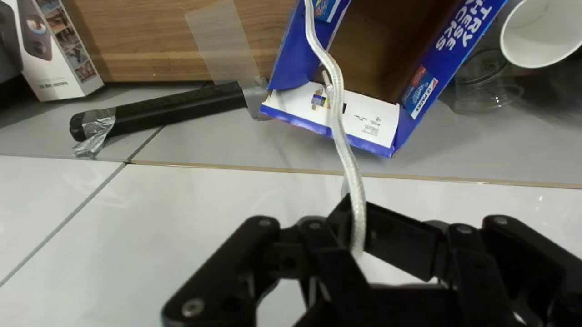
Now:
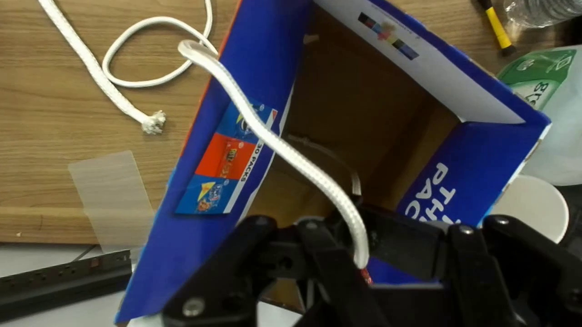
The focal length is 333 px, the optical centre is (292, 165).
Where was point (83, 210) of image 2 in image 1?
[199, 52]
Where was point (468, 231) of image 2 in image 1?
on the gripper
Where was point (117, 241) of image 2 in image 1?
[226, 77]
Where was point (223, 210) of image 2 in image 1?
[328, 19]
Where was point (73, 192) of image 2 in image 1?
[190, 37]
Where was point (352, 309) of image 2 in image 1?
on the gripper
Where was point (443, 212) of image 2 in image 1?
[484, 6]
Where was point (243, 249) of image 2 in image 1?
on the gripper
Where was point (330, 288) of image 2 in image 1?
on the gripper
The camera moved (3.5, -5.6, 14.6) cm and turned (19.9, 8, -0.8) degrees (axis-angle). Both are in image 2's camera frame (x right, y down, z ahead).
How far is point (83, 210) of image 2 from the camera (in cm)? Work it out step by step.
In image 1: (199, 52)
Lens distortion: small
Corrected for the turn = (199, 52) rotated by (-19.9, -8, 0.8) degrees = (154, 168)
Disparity in x = 154 - 83 = 71 px
Pixels from centre = 154 - 292 = -138 px
Depth = (focal length * move right - pixels from centre * move ahead) / disparity = (333 * 3.5 - (-138) * 14.6) / 71 = (1165.5 - (-2014.8)) / 71 = 3180.3 / 71 = 44.8 cm
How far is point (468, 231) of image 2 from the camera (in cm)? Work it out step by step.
In image 1: it moves with the camera, so can't triangulate
Estimated depth ≈ 12.2 cm
